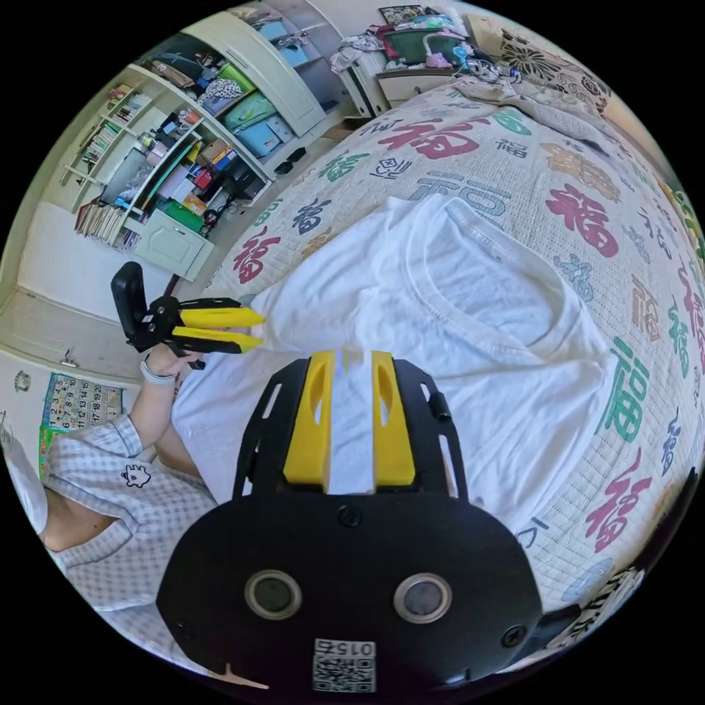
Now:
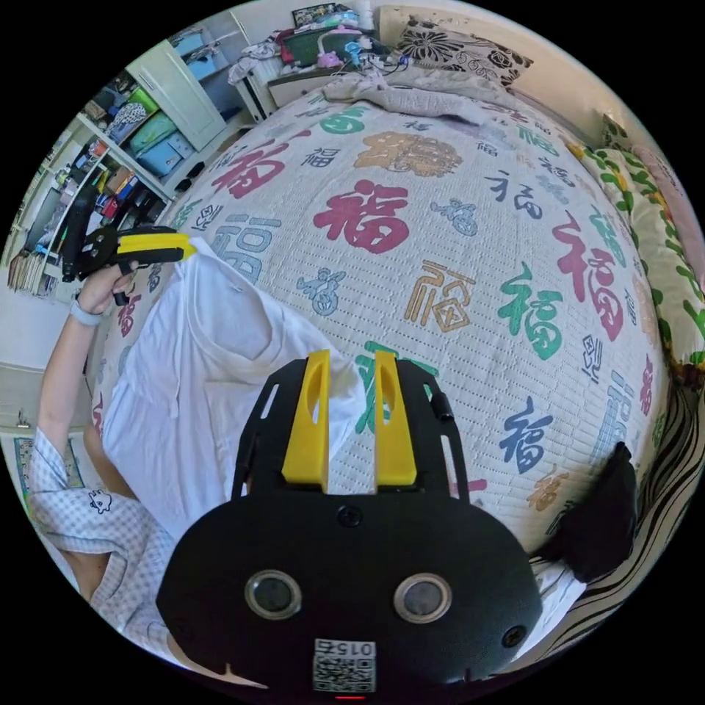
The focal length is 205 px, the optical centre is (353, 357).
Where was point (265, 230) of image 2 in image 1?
[493, 197]
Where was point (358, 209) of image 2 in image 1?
[577, 210]
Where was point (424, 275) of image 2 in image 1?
[635, 287]
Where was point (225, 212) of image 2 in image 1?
[421, 167]
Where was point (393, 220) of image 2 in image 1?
[604, 230]
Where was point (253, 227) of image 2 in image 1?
[476, 189]
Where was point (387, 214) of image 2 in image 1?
[598, 223]
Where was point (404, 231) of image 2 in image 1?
[615, 244]
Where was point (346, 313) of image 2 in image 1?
[600, 304]
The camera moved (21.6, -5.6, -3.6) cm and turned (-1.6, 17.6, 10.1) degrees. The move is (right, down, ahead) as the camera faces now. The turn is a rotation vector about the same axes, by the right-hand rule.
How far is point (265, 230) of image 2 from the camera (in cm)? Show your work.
In image 1: (493, 197)
Lens distortion: too large to triangulate
Depth ≈ 25.8 cm
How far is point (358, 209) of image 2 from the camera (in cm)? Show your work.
In image 1: (577, 210)
Lens distortion: too large to triangulate
Depth ≈ 24.2 cm
